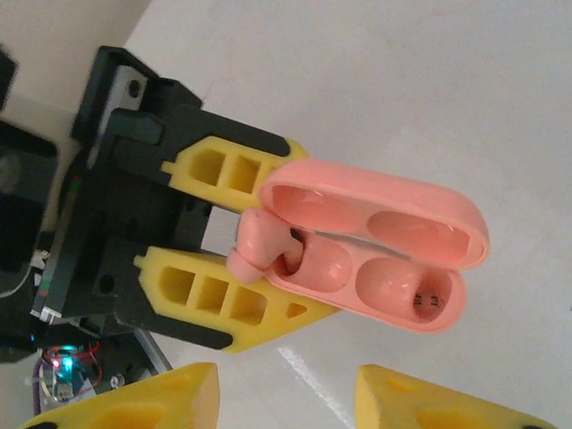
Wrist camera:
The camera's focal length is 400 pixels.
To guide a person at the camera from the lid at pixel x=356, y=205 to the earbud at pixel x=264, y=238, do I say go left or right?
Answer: Left.
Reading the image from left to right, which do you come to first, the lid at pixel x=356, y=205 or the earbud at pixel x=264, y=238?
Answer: The earbud.
